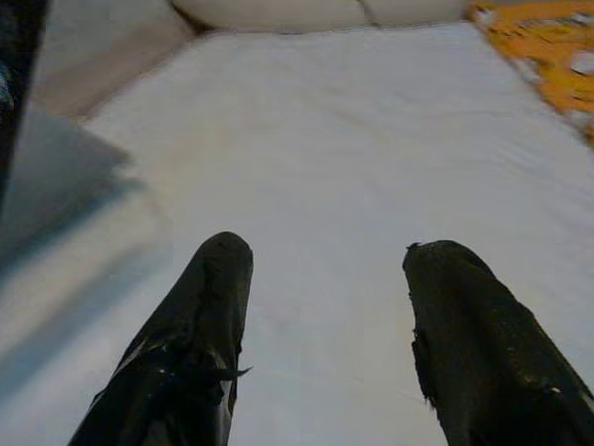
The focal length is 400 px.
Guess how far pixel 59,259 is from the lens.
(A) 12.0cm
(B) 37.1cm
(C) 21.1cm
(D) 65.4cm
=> (B) 37.1cm
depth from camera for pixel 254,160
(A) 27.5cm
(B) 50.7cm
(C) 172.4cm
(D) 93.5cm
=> (B) 50.7cm
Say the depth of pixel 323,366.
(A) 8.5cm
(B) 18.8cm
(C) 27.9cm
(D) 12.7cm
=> (C) 27.9cm
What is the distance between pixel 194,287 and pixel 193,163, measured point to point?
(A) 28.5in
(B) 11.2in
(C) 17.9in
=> (C) 17.9in
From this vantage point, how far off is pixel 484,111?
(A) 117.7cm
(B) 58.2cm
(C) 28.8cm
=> (B) 58.2cm
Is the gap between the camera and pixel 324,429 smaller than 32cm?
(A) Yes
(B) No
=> (A) Yes
